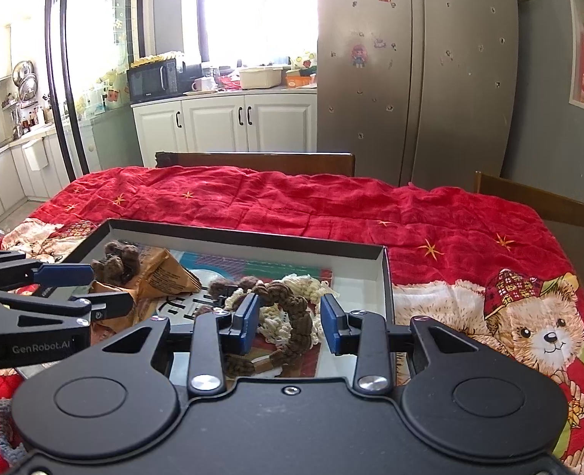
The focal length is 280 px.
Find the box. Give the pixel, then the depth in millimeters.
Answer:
[252, 237], 270 millimeters

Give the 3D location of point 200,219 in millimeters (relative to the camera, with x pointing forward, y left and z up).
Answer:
(364, 120, 23)

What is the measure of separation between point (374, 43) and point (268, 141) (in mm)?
887

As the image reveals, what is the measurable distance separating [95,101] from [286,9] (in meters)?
1.49

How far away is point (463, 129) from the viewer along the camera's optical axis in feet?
3.34

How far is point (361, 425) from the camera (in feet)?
0.14

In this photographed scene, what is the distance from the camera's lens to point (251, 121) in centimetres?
158.7

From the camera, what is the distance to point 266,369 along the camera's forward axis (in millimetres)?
179

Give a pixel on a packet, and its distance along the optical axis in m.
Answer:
(166, 275), 0.227 m

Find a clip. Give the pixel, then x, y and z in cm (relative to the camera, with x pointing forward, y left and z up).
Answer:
(116,261), at (23.6, 16.8, -2.4)

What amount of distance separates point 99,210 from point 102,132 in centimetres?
175.6

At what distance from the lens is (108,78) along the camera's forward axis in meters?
1.51

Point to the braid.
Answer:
(292,315)

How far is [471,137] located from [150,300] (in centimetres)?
131.4

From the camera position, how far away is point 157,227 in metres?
0.29

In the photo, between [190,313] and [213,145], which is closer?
[190,313]

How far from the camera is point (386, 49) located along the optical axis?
920 millimetres

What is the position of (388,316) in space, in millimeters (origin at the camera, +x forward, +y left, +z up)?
(191, -69, -57)

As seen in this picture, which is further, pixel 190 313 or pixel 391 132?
pixel 391 132

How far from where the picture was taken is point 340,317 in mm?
99

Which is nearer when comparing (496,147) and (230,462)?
(230,462)
